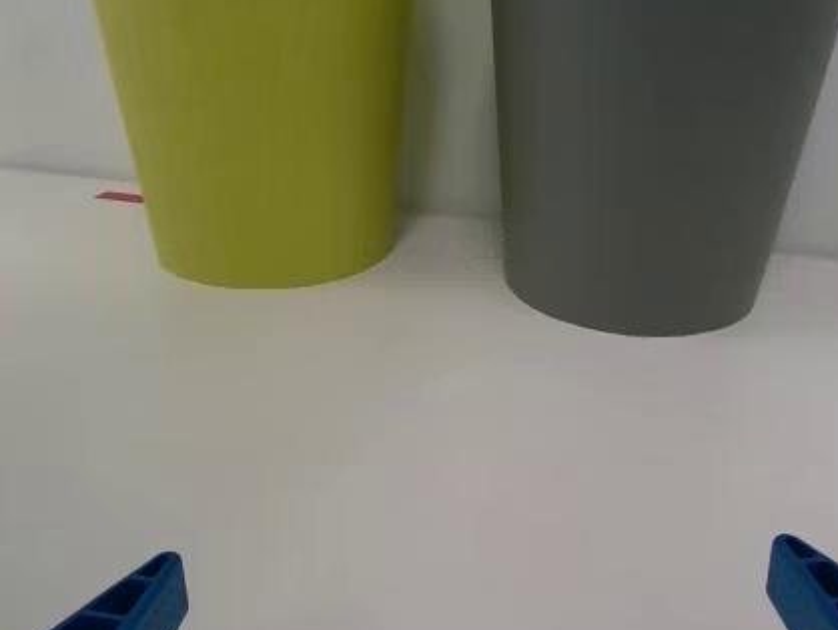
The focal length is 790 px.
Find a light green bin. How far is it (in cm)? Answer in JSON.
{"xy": [259, 67], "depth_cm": 41.0}
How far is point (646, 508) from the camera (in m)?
0.302
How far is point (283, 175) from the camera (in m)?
0.444
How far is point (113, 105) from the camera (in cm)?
63.8
